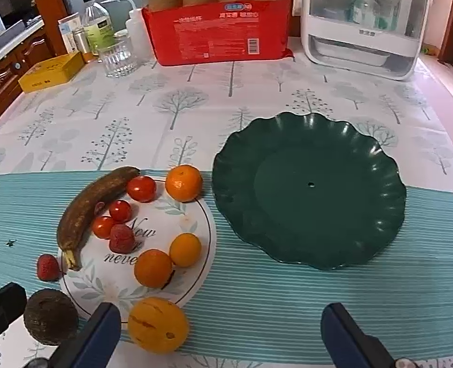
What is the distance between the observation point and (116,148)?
436 millimetres

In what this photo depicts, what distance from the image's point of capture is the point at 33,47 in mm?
1419

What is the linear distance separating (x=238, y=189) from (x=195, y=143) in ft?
0.40

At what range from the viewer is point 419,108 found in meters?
0.46

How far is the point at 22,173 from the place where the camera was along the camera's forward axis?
430mm

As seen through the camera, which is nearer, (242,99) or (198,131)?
(198,131)

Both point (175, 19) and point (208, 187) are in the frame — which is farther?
point (175, 19)

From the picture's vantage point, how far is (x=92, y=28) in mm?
609

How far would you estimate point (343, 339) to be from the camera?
0.09 meters

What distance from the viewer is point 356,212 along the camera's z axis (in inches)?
12.29

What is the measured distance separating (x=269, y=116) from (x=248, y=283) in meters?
0.28

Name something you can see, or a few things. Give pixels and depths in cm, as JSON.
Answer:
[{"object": "white round plate", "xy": [191, 280], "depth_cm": 28.7}, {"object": "dark avocado", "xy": [51, 317], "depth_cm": 21.4}, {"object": "brown banana", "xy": [91, 208], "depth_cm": 33.2}, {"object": "striped yellow fruit", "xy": [157, 325], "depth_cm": 21.1}, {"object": "empty dark green plate", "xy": [309, 194], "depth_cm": 33.6}, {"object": "white appliance", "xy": [360, 14], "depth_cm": 45.2}]

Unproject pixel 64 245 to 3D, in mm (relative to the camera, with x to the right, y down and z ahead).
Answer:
(-194, 68, 301)

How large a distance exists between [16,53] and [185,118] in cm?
161.8

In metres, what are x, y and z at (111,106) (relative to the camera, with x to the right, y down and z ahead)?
(-0.221, -0.157, 0.521)

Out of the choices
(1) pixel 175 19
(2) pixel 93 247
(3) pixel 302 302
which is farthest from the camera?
(1) pixel 175 19

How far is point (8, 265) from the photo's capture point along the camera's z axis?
1.021 feet
